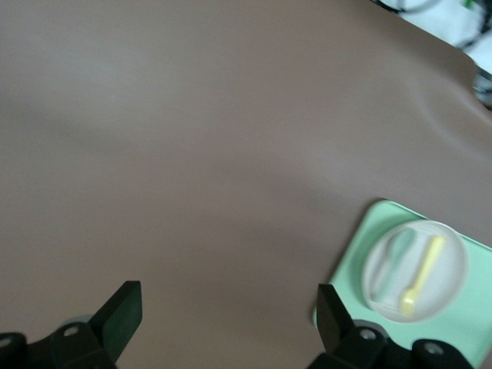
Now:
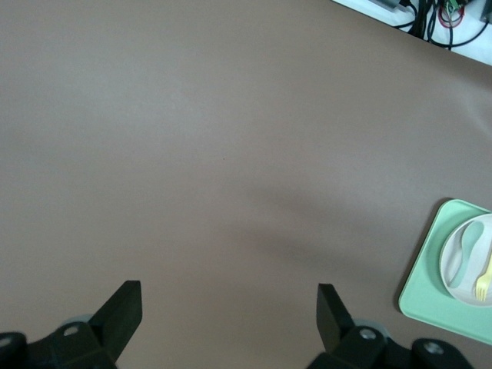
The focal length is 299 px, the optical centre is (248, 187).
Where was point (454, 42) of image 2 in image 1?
[403, 6]
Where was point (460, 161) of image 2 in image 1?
[398, 155]
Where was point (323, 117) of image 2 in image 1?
[232, 85]
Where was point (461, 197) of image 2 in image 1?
[394, 197]
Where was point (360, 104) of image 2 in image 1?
[282, 74]
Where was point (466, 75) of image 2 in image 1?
[413, 50]
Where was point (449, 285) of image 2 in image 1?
[373, 298]
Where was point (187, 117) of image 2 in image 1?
[47, 69]
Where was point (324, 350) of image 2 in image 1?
on the gripper
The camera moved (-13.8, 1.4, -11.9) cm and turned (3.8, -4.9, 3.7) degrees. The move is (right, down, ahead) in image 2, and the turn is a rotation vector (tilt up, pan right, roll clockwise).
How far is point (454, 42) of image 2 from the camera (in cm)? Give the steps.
In image 1: (403, 6)
Lens distortion: small
With the camera's turn undone = (403, 6) rotated by (-3.8, 4.9, -3.7) degrees = (418, 14)
Disparity in x = 418 - 454 = -36 px
Pixels from centre = 418 - 248 = 170 px
Depth = (focal length * move right - pixels from centre * move ahead) / disparity = (299 * (-13.8) - 170 * (-11.9)) / (-36) = (-4126.2 - (-2023)) / (-36) = -2103.2 / (-36) = 58.4 cm
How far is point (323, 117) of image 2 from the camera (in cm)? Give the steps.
In image 1: (232, 85)
Lens distortion: small
With the camera's turn undone = (232, 85) rotated by (-3.8, 4.9, -3.7) degrees = (252, 107)
Disparity in x = 252 - 323 = -71 px
Pixels from centre = 252 - 248 = 4 px
Depth = (focal length * move right - pixels from centre * move ahead) / disparity = (299 * (-13.8) - 4 * (-11.9)) / (-71) = (-4126.2 - (-47.6)) / (-71) = -4078.6 / (-71) = 57.4 cm
